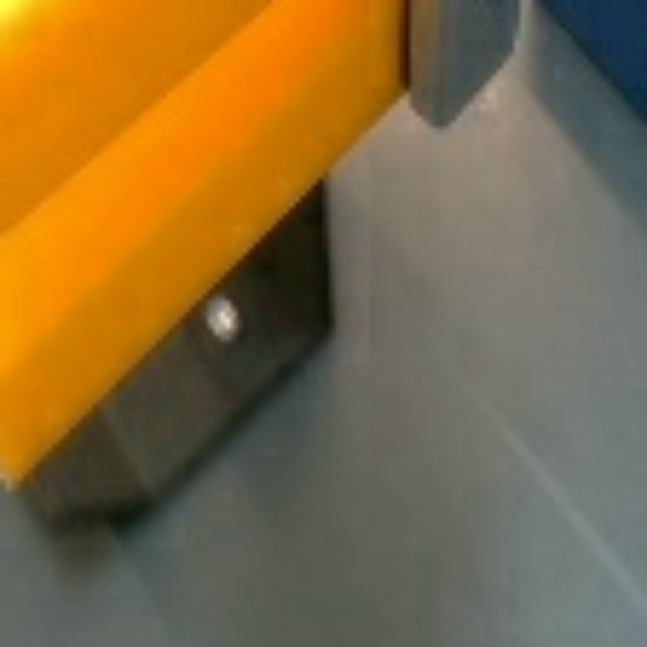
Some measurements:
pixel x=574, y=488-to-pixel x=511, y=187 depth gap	5 cm
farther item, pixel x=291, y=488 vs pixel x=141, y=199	pixel x=291, y=488
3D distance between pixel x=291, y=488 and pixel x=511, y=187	12 cm
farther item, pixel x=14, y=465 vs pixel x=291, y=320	pixel x=291, y=320
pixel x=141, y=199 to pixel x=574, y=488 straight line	20 cm
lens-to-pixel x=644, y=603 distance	28 cm
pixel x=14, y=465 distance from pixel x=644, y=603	21 cm
